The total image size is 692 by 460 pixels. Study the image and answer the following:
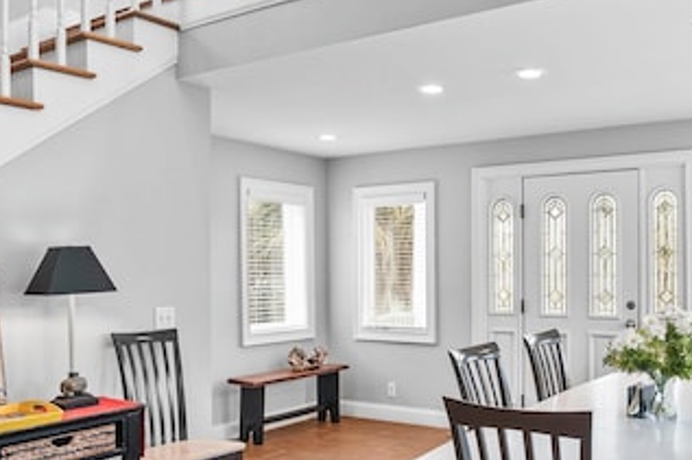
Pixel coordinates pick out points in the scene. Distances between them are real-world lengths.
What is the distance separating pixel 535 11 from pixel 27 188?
2.45 m

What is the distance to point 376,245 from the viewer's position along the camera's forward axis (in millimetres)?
6680

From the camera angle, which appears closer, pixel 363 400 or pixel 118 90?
pixel 118 90

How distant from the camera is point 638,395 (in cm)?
268

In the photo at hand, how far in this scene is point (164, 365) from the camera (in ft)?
13.6

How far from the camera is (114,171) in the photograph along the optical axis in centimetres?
406

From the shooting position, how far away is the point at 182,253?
437 cm

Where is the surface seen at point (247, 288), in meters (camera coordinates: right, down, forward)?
(-0.76, 0.48, 6.13)

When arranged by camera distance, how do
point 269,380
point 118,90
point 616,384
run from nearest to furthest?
point 616,384
point 118,90
point 269,380

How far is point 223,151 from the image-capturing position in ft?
19.7

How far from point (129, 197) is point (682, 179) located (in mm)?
3561

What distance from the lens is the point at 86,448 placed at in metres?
3.32

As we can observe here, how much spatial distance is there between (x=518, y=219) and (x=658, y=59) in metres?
2.28

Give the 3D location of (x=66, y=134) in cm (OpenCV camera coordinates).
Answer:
(-132, -46, 388)

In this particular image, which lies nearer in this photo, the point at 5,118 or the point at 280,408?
the point at 5,118

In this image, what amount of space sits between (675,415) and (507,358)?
3164 mm

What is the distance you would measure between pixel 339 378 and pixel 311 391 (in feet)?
0.91

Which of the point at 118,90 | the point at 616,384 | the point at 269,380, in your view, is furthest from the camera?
the point at 269,380

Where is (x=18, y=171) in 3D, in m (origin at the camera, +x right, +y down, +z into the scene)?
(-1.47, -0.26, 3.69)

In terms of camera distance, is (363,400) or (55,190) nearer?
(55,190)

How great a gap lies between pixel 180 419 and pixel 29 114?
1.70m

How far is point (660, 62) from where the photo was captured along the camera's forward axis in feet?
11.9

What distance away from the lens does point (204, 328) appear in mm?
4462
